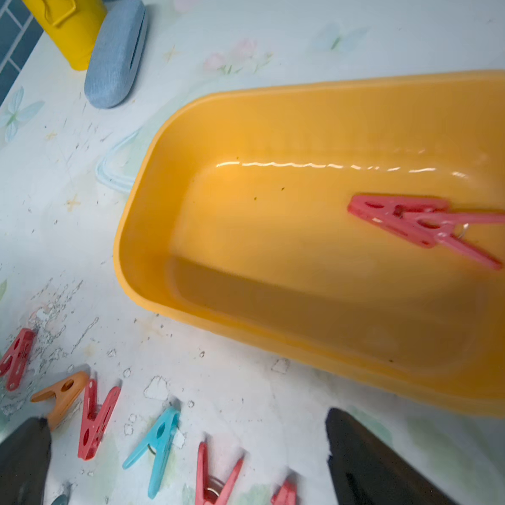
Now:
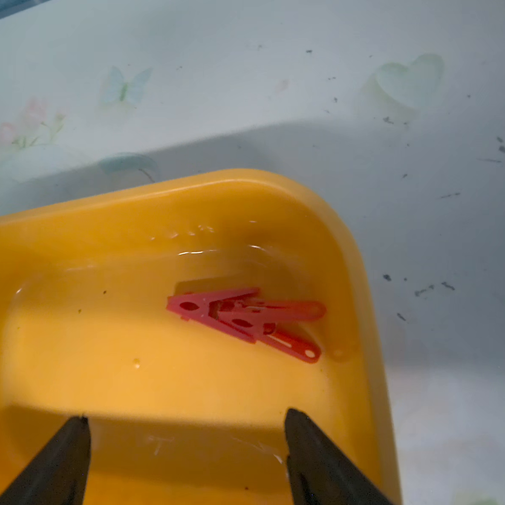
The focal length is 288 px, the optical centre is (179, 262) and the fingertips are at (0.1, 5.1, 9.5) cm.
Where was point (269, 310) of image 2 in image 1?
[461, 216]
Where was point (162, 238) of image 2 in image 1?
[357, 150]
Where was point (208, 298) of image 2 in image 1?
[395, 201]
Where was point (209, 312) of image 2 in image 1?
[394, 211]
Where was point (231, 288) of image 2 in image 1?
[421, 196]
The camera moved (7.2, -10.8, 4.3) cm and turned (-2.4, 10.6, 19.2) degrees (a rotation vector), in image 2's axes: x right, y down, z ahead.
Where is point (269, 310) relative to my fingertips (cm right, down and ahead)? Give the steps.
Match in image 1: (461, 216)
Lens distortion: small
Without the rotation = (461, 216) rotated by (2.4, -10.6, -19.2) degrees = (348, 140)
Disparity in y = 140 - 310 = -170 px
Pixels from centre = 140 - 262 = -122 px
Depth = (focal length * move down - pixels from centre * move ahead) / disparity = (288 * (-10.8) - (-122) * 4.3) / (-170) = (-3110.4 - (-524.6)) / (-170) = -2585.8 / (-170) = 15.2 cm
Right of the camera = (x - centre x) * depth / focal length = (269 - 179) * 15.2 / 288 = 4.8 cm
Down from the camera = (y - centre y) * depth / focal length = (310 - 262) * 15.2 / 288 = 2.5 cm
From the fingertips = (right, down, depth) - fingertips = (4.8, 2.5, 15.2) - (0.1, 5.1, 9.5) = (4.7, -2.6, 5.7) cm
Between the fingers? no
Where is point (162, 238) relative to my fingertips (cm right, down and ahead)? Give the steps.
Match in image 1: (357, 150)
Lens distortion: small
Without the rotation = (357, 150) rotated by (2.4, -10.6, -19.2) degrees = (250, 104)
Disparity in y = 104 - 238 = -134 px
Pixels from centre = 104 - 262 = -158 px
Depth = (focal length * move down - pixels from centre * move ahead) / disparity = (288 * (-10.8) - (-158) * 4.3) / (-134) = (-3110.4 - (-679.4)) / (-134) = -2431 / (-134) = 18.1 cm
Right of the camera = (x - centre x) * depth / focal length = (162 - 179) * 18.1 / 288 = -1.1 cm
Down from the camera = (y - centre y) * depth / focal length = (238 - 262) * 18.1 / 288 = -1.5 cm
From the fingertips = (right, down, depth) - fingertips = (-1.1, -1.5, 18.1) - (0.1, 5.1, 9.5) = (-1.2, -6.6, 8.6) cm
Between the fingers? no
